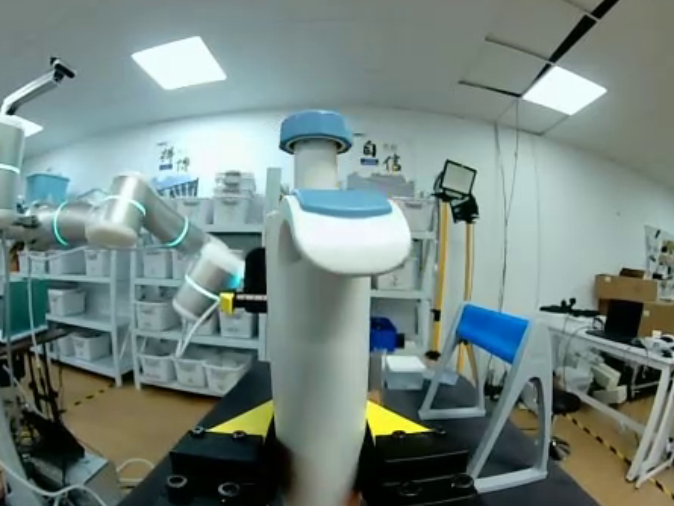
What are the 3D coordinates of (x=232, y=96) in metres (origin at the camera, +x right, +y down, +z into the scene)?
(-0.931, -1.467, 2.587)

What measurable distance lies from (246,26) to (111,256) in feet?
6.788

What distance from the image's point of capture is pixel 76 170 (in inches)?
112.92

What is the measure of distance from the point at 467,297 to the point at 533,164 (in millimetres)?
1722

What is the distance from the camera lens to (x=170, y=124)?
2.855 metres

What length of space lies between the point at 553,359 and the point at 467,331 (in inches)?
111.87

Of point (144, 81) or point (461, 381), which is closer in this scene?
point (461, 381)

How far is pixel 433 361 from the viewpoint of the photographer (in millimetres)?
1997

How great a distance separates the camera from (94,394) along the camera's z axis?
6.187ft

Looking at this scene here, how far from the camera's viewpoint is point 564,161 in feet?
9.046

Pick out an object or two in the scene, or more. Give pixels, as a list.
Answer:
- pipette (318, 327)

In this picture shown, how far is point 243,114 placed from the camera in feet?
9.306

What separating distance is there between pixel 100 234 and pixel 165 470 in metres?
0.551

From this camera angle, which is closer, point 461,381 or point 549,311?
point 461,381

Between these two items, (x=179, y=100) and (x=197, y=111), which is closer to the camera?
(x=179, y=100)

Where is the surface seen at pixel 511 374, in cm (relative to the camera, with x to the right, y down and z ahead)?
(24.3, 16.0, 37.1)

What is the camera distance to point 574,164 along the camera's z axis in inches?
108.38

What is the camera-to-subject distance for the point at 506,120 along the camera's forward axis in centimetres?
266.7
